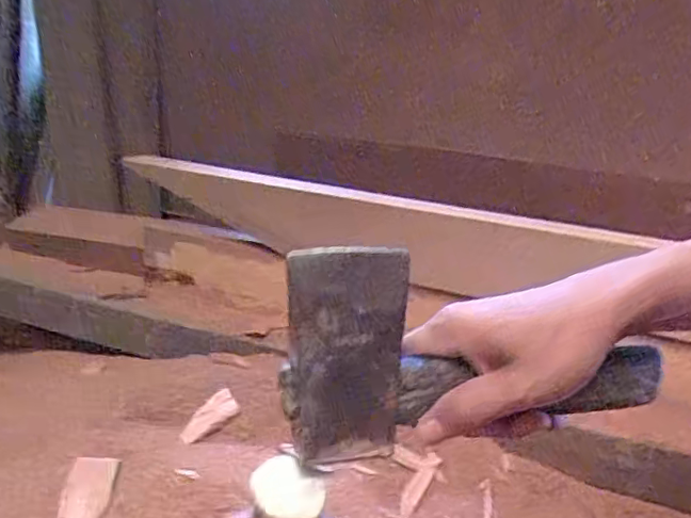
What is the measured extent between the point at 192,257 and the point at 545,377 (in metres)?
0.804

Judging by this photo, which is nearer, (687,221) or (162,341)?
(687,221)

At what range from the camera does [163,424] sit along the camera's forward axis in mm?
793

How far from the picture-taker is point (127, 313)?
968mm

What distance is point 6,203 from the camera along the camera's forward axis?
1.398 meters

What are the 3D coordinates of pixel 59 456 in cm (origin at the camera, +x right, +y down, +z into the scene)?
(-35.7, 24.6, 75.0)

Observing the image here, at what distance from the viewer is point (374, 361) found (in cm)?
32.1

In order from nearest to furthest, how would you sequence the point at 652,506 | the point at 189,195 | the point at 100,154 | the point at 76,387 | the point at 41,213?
the point at 652,506, the point at 76,387, the point at 189,195, the point at 100,154, the point at 41,213

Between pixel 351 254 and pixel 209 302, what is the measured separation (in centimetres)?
74.8

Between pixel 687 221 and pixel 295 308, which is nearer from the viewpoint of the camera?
pixel 295 308

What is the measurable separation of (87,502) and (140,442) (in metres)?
0.102

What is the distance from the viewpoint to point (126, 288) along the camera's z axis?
105.8 cm

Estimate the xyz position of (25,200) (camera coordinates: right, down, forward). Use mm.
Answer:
(-734, -133, 1380)

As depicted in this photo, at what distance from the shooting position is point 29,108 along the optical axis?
123.1cm

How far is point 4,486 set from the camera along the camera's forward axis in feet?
2.365

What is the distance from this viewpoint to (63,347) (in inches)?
42.77

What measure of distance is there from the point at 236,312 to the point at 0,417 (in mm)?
359

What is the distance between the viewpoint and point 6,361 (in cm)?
108.9

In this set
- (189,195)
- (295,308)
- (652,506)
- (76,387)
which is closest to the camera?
(295,308)

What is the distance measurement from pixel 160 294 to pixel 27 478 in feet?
1.186

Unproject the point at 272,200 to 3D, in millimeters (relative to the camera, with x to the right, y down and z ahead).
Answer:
(-113, -90, 936)

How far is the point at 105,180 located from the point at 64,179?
0.272 ft
